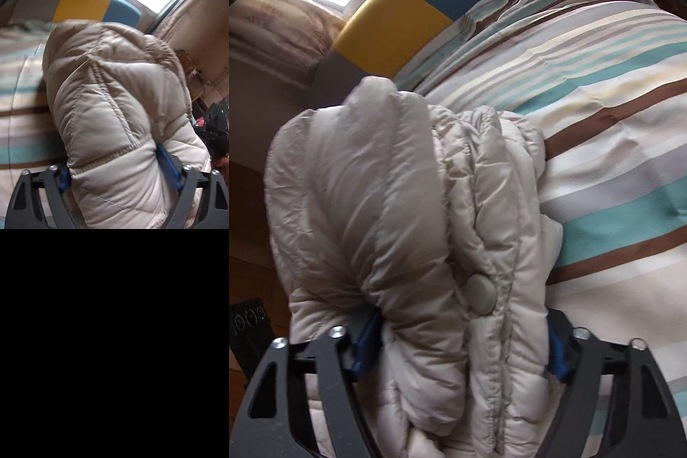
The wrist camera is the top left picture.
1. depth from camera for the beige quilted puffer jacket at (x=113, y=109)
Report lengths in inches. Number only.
3.4
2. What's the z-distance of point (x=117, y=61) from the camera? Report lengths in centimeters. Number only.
10.2
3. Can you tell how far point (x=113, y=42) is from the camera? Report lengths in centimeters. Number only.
10.3
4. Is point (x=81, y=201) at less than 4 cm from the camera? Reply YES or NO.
NO
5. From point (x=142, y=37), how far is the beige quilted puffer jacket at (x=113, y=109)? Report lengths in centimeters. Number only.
11.0
